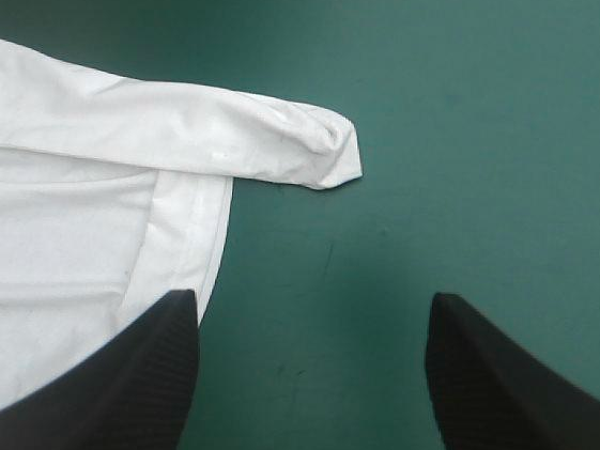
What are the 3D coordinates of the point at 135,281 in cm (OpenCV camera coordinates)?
(-11.3, 3.9, 37.0)

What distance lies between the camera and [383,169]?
1.173 ft

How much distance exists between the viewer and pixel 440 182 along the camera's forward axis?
1.154ft

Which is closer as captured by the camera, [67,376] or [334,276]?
[67,376]

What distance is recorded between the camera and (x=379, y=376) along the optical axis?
0.346m

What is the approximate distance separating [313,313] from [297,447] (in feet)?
0.274

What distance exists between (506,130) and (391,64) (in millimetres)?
90

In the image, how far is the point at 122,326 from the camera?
37.1cm

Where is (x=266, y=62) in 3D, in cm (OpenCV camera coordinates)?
(-2.4, -11.7, 37.5)

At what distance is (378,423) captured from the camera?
344 millimetres

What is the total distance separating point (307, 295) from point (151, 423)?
0.866ft

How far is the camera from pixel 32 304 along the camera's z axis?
38.1cm

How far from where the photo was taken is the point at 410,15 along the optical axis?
36.5 centimetres

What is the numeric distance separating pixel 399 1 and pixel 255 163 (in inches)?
6.12

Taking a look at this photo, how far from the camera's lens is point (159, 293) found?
0.366m

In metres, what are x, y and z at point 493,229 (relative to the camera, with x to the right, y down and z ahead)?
(0.126, 0.003, 0.345)

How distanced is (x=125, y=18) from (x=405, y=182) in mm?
242

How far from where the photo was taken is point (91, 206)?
0.382 meters

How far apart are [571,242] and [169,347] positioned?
1.011ft

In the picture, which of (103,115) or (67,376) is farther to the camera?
(103,115)

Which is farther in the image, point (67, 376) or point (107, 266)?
point (107, 266)
